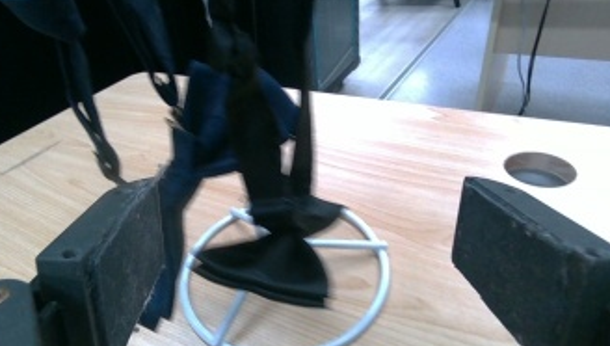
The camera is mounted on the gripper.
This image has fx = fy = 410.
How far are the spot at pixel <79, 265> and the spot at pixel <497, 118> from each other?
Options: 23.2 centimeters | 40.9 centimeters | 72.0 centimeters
40.9 centimeters
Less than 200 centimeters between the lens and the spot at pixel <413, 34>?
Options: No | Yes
No
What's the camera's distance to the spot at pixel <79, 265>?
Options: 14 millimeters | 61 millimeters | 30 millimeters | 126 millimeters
61 millimeters
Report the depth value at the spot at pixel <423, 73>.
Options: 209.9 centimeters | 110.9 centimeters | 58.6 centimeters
209.9 centimeters
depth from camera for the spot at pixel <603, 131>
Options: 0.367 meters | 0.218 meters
0.367 meters
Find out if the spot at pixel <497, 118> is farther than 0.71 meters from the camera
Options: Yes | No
No
